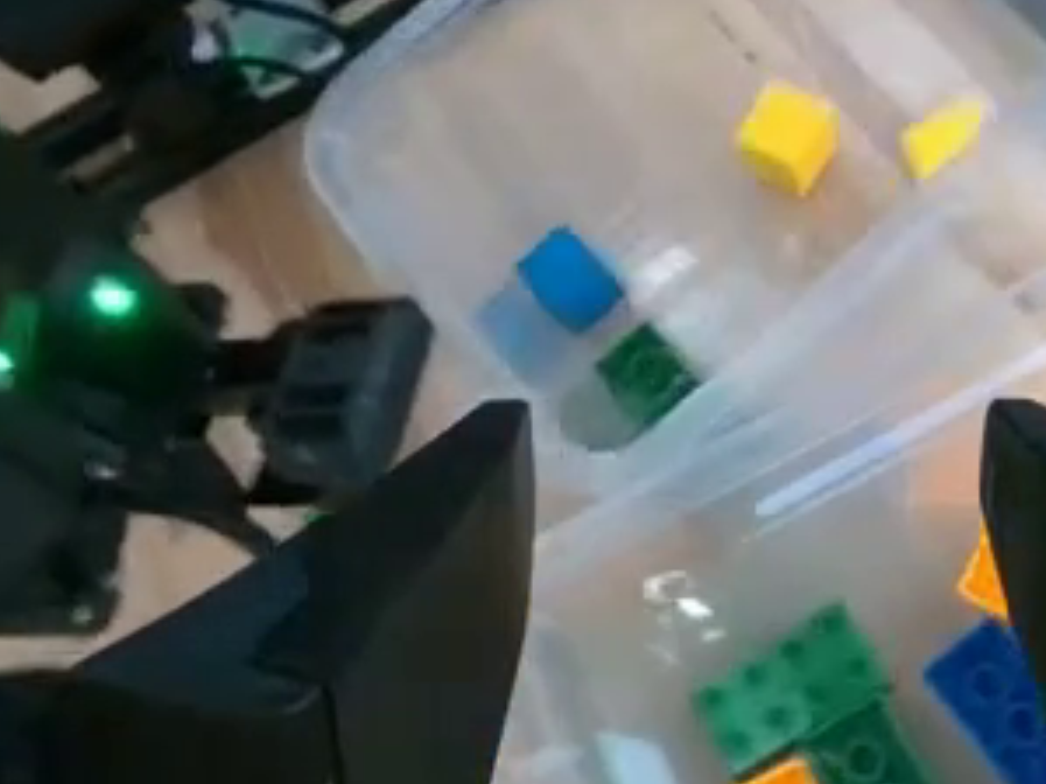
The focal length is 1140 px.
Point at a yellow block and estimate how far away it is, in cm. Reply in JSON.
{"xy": [788, 138], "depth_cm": 49.4}
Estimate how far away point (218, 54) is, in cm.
56.9
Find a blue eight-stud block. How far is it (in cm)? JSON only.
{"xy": [568, 281], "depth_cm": 46.8}
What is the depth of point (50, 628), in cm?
29.0
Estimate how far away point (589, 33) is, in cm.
57.8
